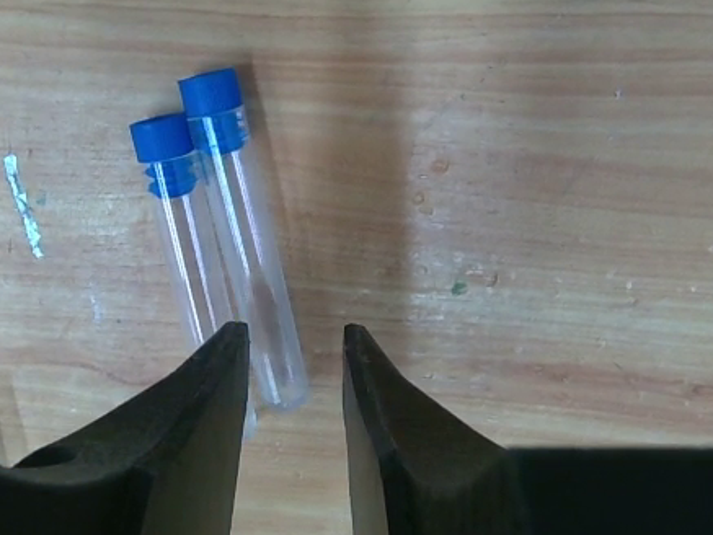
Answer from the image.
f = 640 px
Pixel (x=292, y=56) and pixel (x=276, y=424): which is further from the camera? Use a full sentence.
Of pixel (x=292, y=56) and pixel (x=276, y=424), the one with the larger depth is pixel (x=276, y=424).
Pixel (x=198, y=51) and pixel (x=157, y=341): which is further from the camera? Use a full sentence.
Of pixel (x=198, y=51) and pixel (x=157, y=341), the one with the larger depth is pixel (x=157, y=341).
Say how far pixel (x=239, y=87) is from pixel (x=157, y=341). Measure in millimetres. Use a full sentence.
Pixel (x=157, y=341) lies at a distance from pixel (x=239, y=87) of about 68 mm.
Say whether pixel (x=496, y=191) is located less than 250 mm from the camera that shot this. (Y/N)
Y
For the log: distance between pixel (x=643, y=26) and pixel (x=496, y=191) (millimetres)? Use a full sentence.
The direct distance between pixel (x=643, y=26) and pixel (x=496, y=191) works out to 47 mm.
What's the depth to pixel (x=643, y=26) (millimetres)? Use a full sentence.
The camera sees pixel (x=643, y=26) at a depth of 141 mm.
